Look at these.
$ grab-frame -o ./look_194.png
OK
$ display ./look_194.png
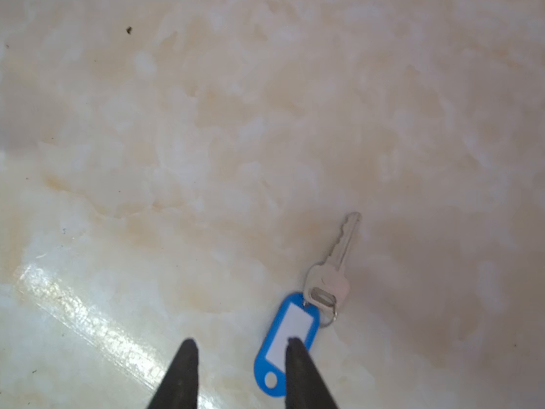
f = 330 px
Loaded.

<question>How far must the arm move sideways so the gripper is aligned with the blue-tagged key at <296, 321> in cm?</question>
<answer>Right by 3.2 cm</answer>
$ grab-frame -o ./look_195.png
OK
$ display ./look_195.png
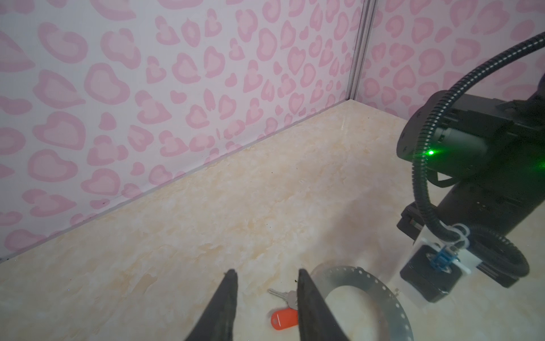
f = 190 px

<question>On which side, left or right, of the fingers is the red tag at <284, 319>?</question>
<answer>Right</answer>
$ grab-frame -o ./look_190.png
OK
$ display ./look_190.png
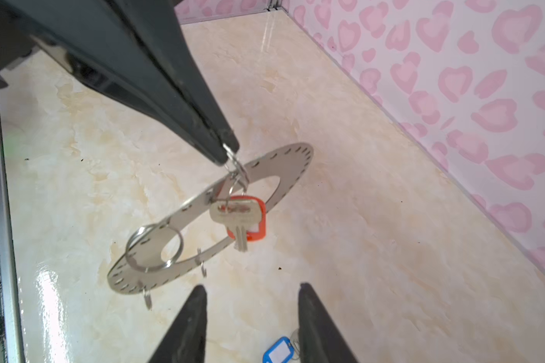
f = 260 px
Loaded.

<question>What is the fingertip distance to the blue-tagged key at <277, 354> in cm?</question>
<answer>27.9 cm</answer>
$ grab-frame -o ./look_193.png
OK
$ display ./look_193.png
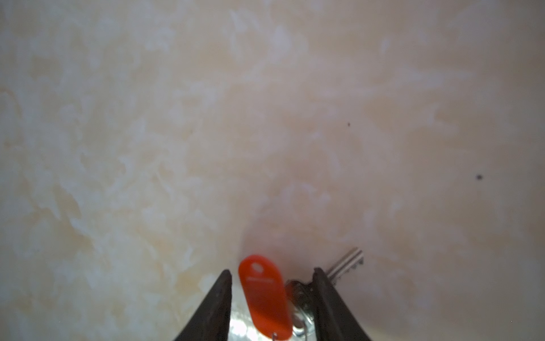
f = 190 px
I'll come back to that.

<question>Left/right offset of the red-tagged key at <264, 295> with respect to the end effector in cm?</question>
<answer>Left by 0.2 cm</answer>
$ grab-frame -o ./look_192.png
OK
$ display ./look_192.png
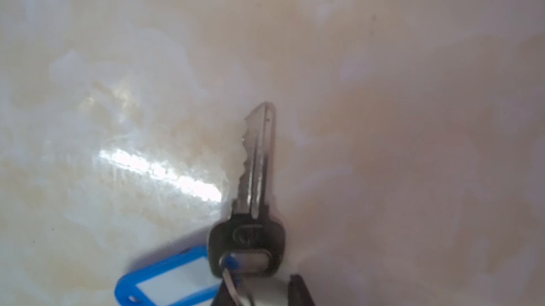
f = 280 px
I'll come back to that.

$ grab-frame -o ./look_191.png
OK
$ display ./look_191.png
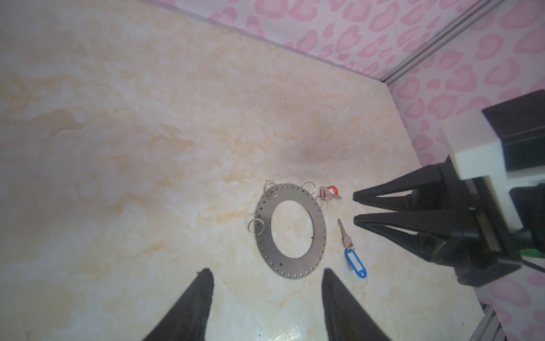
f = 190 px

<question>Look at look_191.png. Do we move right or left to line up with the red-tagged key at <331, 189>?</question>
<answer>Right</answer>
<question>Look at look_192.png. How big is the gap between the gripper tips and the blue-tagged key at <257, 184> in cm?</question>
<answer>3.5 cm</answer>
